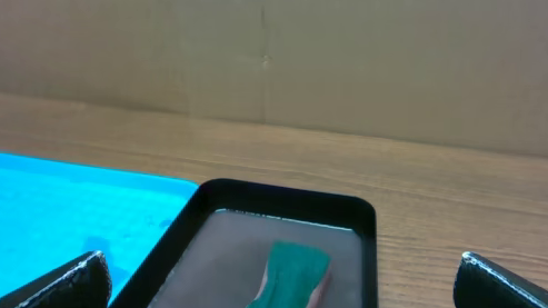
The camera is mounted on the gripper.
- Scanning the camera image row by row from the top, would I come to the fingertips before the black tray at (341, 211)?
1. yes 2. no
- 2
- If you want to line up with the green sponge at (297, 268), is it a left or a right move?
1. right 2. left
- 1
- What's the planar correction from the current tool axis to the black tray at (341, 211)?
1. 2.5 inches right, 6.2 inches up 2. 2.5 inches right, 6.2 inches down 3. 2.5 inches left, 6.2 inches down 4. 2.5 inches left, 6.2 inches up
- 2
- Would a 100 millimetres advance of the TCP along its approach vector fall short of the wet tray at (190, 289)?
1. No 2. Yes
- 2
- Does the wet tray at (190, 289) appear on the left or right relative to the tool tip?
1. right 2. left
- 2
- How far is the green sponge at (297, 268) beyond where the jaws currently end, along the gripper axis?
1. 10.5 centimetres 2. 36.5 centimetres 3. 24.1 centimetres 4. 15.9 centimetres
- 4
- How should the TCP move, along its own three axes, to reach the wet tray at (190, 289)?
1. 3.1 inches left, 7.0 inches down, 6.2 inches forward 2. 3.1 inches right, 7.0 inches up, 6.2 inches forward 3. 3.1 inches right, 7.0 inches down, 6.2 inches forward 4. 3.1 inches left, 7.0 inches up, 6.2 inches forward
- 1
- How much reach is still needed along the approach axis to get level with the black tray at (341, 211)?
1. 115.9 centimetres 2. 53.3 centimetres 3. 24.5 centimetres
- 3
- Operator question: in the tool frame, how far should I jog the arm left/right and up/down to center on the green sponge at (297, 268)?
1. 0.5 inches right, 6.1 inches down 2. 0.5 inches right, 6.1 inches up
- 1
